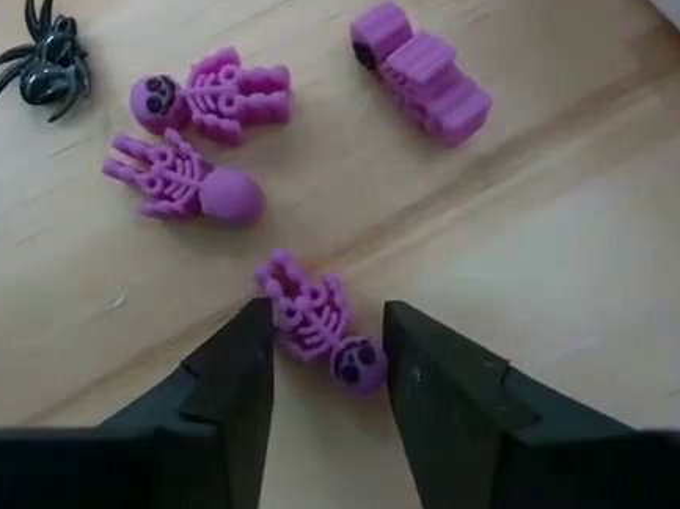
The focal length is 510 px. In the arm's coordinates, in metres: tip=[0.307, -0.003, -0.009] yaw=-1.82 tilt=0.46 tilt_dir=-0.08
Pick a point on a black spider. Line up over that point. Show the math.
Black spider: at (44, 63)
Where the gripper would land: (330, 322)
Offset right in the image ~ -0.067 m
Offset up in the image ~ 0.059 m
Image right, in the arm's axes = (cos(yaw), sin(yaw)) = (cos(-1.82), sin(-1.82)) = (-0.247, -0.969)
Image up, in the arm's axes = (-sin(yaw), cos(yaw)) = (0.969, -0.247)
Move = offset right * image right + offset up * image up = -0.067 * (-0.247, -0.969) + 0.059 * (0.969, -0.247) = (0.074, 0.050) m
Goal = tip + move = (0.307, -0.003) + (0.074, 0.050) = (0.381, 0.047) m
Length of the move = sqrt(0.074**2 + 0.050**2) = 0.089 m
Lined up before moving (within 0.02 m)? 0.089 >= 0.02, so no
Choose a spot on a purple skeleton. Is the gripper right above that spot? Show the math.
Purple skeleton: at (311, 311)
Where the gripper would land: (330, 322)
Offset right in the image ~ -0.004 m
Offset up in the image ~ 0.002 m
Image right, in the arm's axes = (cos(yaw), sin(yaw)) = (cos(-1.82), sin(-1.82)) = (-0.247, -0.969)
Image up, in the arm's axes = (-sin(yaw), cos(yaw)) = (0.969, -0.247)
Move = offset right * image right + offset up * image up = -0.004 * (-0.247, -0.969) + 0.002 * (0.969, -0.247) = (0.003, 0.003) m
Goal = tip + move = (0.307, -0.003) + (0.003, 0.003) = (0.310, 0.000) m
Length of the move = sqrt(0.003**2 + 0.003**2) = 0.004 m
Lined up (within 0.02 m)? 0.004 < 0.02, so yes
